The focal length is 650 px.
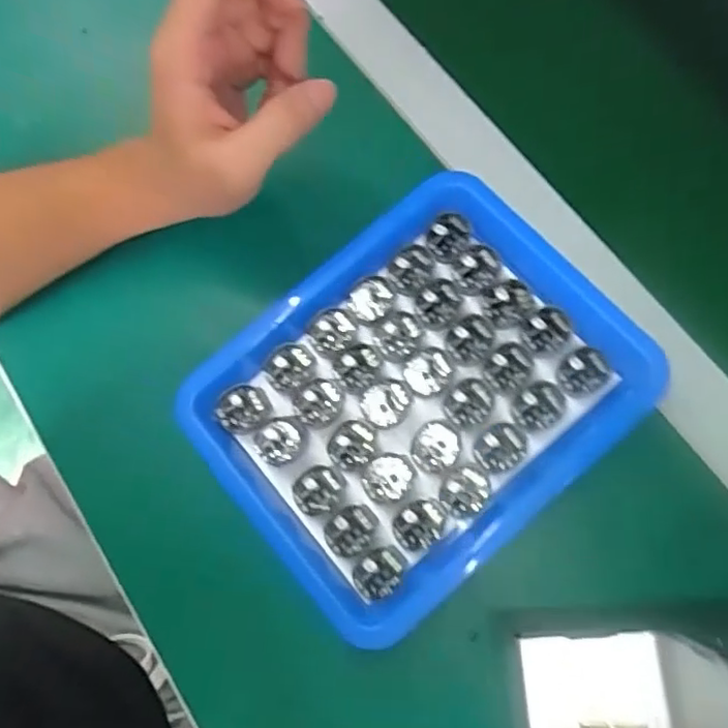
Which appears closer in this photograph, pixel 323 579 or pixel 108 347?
pixel 323 579

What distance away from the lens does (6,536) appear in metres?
0.44

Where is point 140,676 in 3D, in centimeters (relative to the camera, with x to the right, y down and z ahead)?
(-14.9, 20.8, 43.0)

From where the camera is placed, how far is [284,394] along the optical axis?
36.0cm

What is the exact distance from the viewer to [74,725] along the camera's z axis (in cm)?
36.0

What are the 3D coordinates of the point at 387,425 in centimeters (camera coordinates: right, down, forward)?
(1.3, 3.3, 35.1)

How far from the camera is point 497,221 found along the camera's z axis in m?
0.36

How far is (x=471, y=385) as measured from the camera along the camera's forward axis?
349 mm

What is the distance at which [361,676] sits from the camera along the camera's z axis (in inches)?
13.62

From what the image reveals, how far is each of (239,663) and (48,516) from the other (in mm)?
201

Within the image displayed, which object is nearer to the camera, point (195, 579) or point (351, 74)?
point (195, 579)

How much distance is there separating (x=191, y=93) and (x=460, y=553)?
253 millimetres

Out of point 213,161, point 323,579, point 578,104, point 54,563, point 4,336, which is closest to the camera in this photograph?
point 213,161

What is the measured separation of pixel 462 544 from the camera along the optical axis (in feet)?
1.07

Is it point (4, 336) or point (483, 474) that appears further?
point (4, 336)

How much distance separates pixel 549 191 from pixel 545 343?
107 mm

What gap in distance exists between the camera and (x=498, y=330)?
35.8cm

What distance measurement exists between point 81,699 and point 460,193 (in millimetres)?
369

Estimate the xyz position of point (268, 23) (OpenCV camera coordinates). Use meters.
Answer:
(-0.044, -0.157, 0.297)

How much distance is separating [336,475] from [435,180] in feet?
0.58

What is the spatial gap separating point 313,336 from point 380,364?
41 millimetres

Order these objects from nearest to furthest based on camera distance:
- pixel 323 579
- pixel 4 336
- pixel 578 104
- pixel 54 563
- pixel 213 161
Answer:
pixel 213 161, pixel 323 579, pixel 4 336, pixel 54 563, pixel 578 104

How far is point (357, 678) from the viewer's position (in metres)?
0.35
